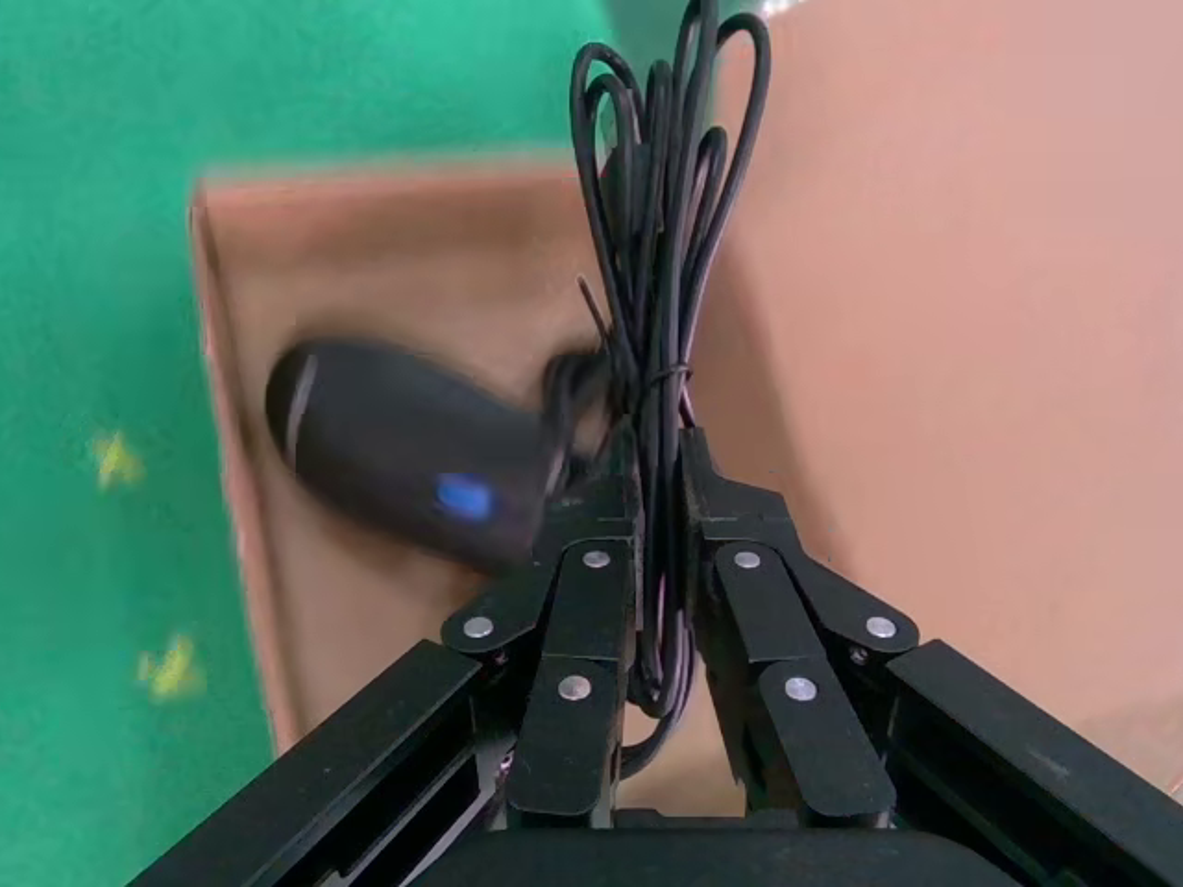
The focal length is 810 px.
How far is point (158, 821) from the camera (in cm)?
23.1
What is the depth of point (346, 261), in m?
0.30
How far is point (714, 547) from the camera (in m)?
0.12
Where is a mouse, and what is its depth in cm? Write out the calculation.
Location: (407, 448)
Endpoints: (374, 525), (440, 364)
Size in the image = √((440 − 374)² + (525 − 364)²) = 174 px
Physical size ≈ 5.8 cm
Depth = focal length × physical size / size in the image = 810 × 5.8 / 174 = 27.0 cm
